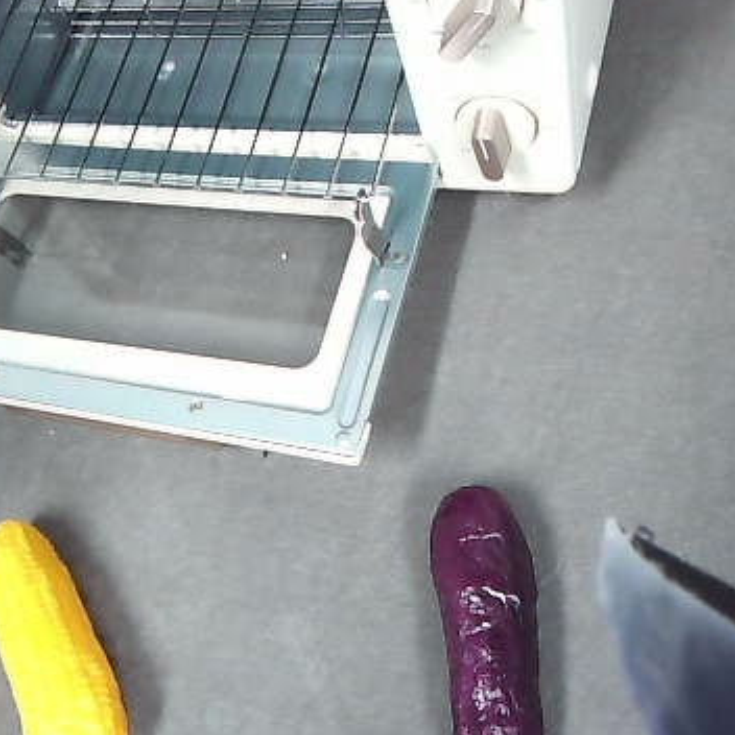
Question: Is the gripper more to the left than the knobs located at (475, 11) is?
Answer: yes

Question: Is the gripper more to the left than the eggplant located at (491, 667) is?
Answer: yes

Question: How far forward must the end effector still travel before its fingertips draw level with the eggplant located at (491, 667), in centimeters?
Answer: Roughly 18 centimeters.

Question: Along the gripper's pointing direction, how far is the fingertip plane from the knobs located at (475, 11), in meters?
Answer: I'd say 0.26 meters.

